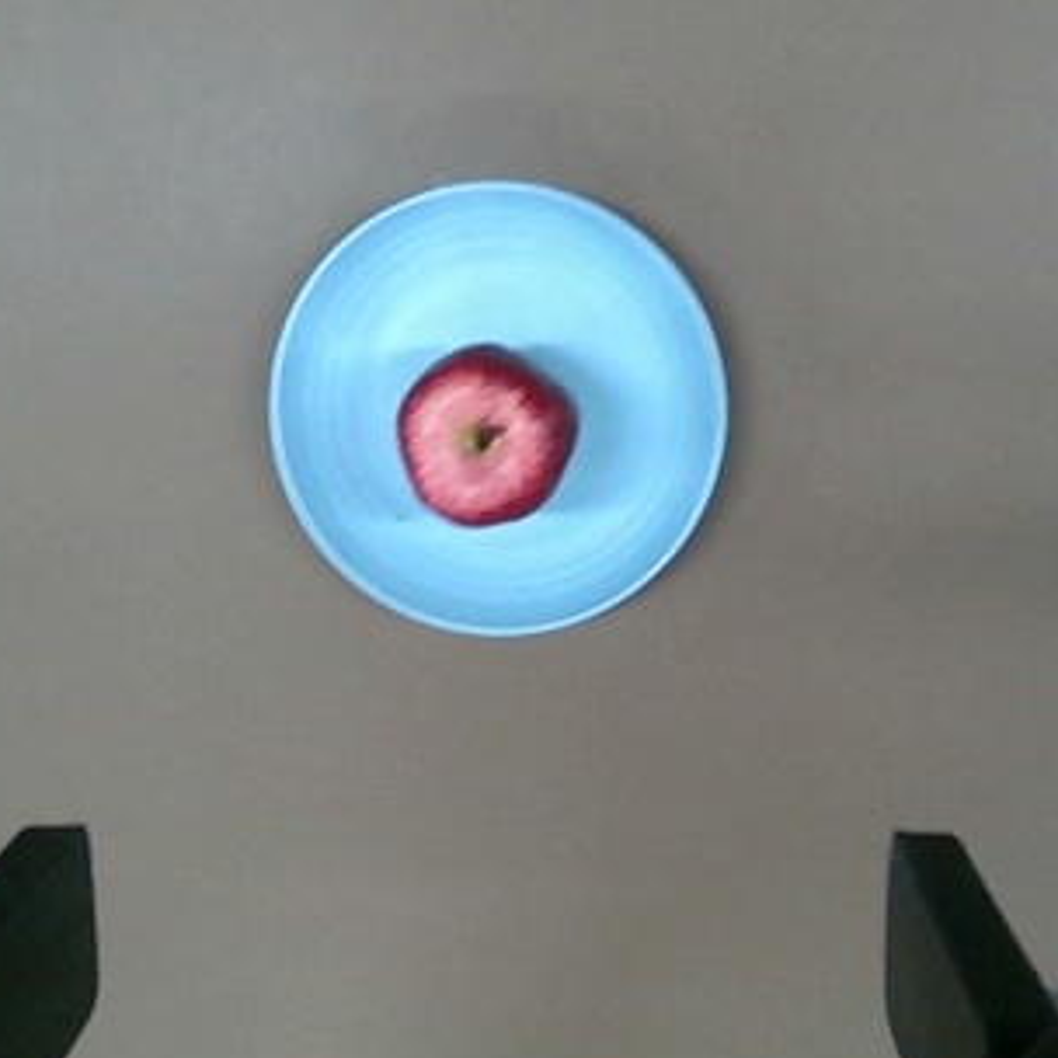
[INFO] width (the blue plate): 8 inches
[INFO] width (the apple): 3 inches
